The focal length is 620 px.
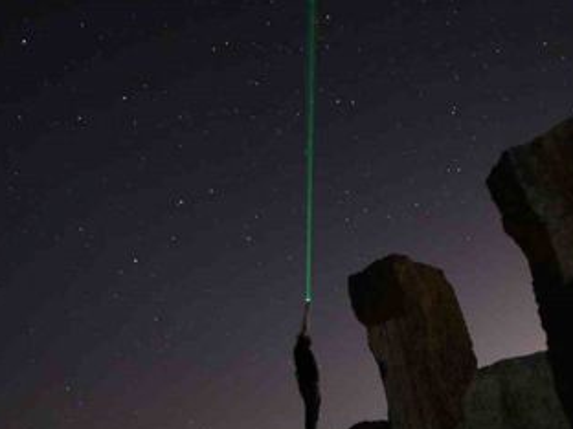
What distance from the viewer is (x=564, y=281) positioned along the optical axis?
241cm

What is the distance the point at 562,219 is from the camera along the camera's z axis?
244 centimetres

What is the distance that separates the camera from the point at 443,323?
431cm

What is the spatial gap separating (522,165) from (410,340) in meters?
1.93

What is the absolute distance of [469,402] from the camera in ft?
11.7

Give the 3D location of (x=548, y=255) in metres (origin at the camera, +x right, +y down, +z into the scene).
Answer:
(1.08, 0.17, 2.50)

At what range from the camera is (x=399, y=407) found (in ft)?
13.4

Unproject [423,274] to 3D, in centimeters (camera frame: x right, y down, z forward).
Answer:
(99, 42, 444)

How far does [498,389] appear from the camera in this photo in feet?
11.0

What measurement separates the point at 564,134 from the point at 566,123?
0.07 metres

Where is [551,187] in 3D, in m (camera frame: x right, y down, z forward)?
(1.10, -0.11, 2.49)

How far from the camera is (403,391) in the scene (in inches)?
161

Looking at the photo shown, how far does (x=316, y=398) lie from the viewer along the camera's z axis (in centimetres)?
657

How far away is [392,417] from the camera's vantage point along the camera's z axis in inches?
163

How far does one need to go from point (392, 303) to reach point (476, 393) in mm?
937

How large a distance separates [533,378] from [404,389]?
41.6 inches

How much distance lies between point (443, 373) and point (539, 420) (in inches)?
40.2

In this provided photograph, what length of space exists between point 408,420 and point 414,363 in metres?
0.35
